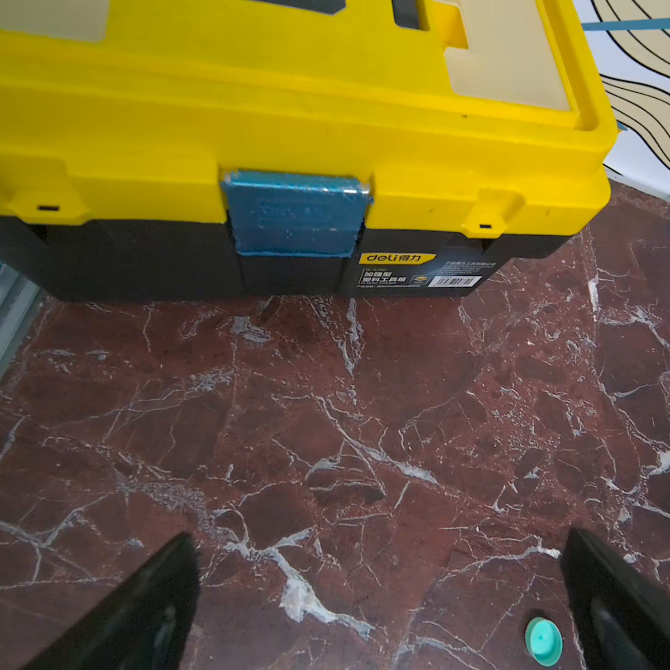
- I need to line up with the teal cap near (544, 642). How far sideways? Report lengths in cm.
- Estimate: 12.1cm to the right.
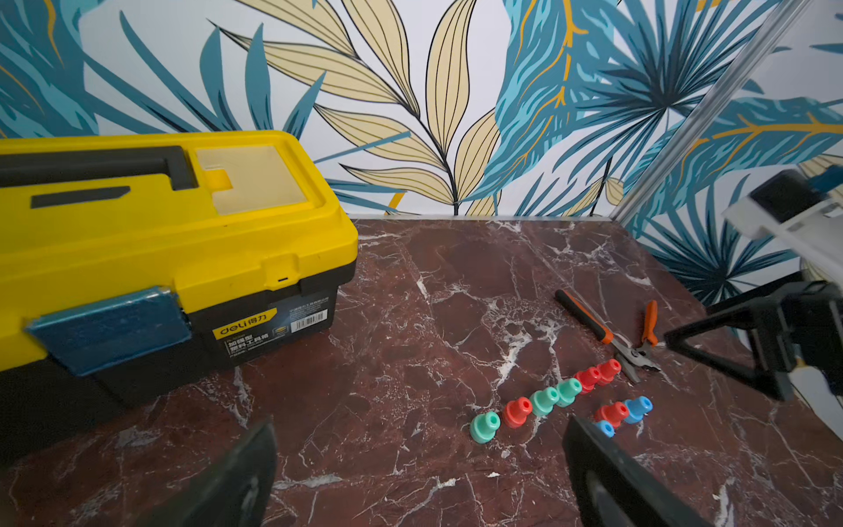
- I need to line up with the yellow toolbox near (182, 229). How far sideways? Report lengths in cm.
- Estimate: 16.7cm to the left.
